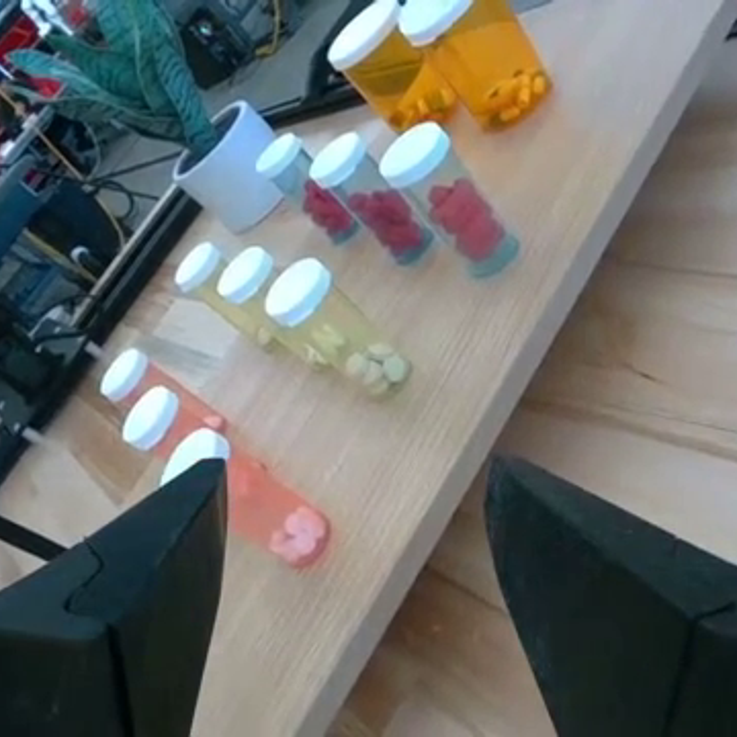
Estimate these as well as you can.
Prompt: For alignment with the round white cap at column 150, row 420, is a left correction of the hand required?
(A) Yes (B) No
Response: A

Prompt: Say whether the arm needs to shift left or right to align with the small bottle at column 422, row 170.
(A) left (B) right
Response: B

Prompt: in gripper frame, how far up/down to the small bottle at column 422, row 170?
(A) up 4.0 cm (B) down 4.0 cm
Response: A

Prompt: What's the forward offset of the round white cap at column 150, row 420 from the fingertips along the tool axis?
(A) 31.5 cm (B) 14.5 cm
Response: B

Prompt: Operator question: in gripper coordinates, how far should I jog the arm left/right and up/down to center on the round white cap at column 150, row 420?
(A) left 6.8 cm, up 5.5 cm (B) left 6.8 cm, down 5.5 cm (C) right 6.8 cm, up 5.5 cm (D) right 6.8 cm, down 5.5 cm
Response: B

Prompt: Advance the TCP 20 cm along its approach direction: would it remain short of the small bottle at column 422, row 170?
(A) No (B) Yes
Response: A

